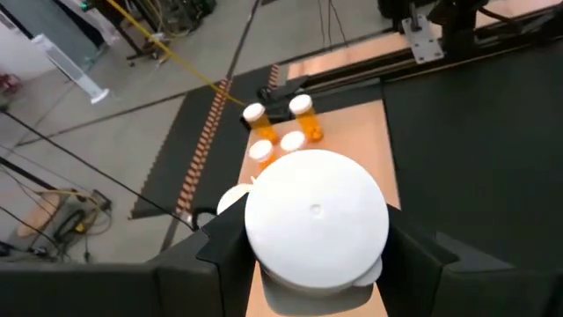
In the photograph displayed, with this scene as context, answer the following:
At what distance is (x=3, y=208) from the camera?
2.557m

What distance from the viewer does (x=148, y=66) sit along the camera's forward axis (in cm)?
387.7

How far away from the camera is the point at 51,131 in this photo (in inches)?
146.47

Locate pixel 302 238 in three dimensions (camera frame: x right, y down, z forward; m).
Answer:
(0.005, 0.020, 0.074)

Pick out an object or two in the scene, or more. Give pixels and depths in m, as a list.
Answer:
- white cap (316, 218): 0.075 m

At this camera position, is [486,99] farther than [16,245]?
No

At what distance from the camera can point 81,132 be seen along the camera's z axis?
333.8 centimetres

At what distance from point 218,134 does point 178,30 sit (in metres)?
2.801

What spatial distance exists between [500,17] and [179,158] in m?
2.110

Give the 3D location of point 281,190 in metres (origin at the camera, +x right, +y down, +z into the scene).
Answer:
(-0.001, 0.008, 0.079)

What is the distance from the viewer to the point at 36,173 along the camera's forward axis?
3082 millimetres

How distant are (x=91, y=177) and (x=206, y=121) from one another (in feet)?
4.090

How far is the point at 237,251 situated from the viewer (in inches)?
2.97

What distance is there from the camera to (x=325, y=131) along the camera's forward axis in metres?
0.376

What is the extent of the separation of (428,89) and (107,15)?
479.3 centimetres

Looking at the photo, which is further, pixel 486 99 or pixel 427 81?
pixel 427 81

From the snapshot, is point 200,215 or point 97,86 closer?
point 200,215

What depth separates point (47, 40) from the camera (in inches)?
135.86
